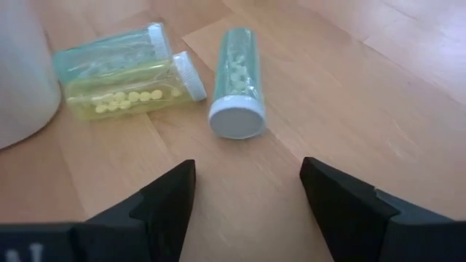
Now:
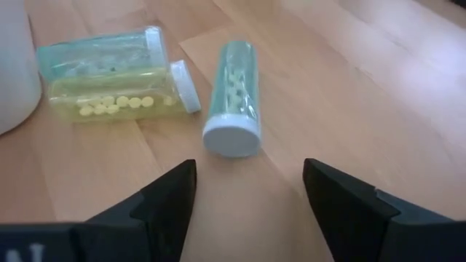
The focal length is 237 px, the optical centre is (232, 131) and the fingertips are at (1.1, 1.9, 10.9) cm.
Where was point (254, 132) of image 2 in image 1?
[258, 112]
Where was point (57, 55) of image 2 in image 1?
[70, 59]
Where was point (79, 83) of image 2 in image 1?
[92, 82]
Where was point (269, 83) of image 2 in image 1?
[271, 67]
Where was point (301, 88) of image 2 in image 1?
[304, 69]
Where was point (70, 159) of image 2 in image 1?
[90, 154]
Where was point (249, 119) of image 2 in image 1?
[252, 100]
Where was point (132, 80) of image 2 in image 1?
[140, 75]
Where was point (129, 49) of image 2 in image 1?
[135, 47]
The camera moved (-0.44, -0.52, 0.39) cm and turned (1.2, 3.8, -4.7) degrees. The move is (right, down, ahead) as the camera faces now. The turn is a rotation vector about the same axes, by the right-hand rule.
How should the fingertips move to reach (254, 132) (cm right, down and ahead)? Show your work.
Match in image 1: (258, 112)
Lens distortion: small
With the camera's turn undone = (258, 112) rotated by (-1.2, -3.8, 4.7) degrees = (243, 119)
Disparity in y = 119 - 132 = -13 px
Pixels from centre = 119 - 131 = -12 px
Depth = (focal length * move down - pixels from centre * move ahead) / disparity = (237 * (-0.52) - (-12) * 0.39) / (-13) = (-123.24 - (-4.68)) / (-13) = -118.56 / (-13) = 9.1 cm
Right of the camera = (x - centre x) * depth / focal length = (254 - 232) * 9.1 / 237 = 0.8 cm
Down from the camera = (y - centre y) * depth / focal length = (132 - 131) * 9.1 / 237 = 0.0 cm
Offset = (right, down, depth) - fingertips = (0.8, 0.0, 9.1) - (1.1, 1.9, 10.9) = (-0.3, -1.9, -1.8) cm
Is that point where the fingertips would close? no
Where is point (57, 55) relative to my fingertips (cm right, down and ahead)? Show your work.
Match in image 1: (70, 59)
Lens distortion: small
With the camera's turn undone = (70, 59) rotated by (-1.2, -3.8, 4.7) degrees = (54, 47)
Disparity in y = 47 - 55 = -8 px, too small to triangulate
Estimated depth: about 11.9 cm
Right of the camera = (x - centre x) * depth / focal length = (57 - 232) * 11.9 / 237 = -8.8 cm
Down from the camera = (y - centre y) * depth / focal length = (55 - 131) * 11.9 / 237 = -3.8 cm
Offset = (right, down, depth) - fingertips = (-8.8, -3.8, 11.9) - (1.1, 1.9, 10.9) = (-9.9, -5.7, 1.0) cm
Is that point where the fingertips would close? no
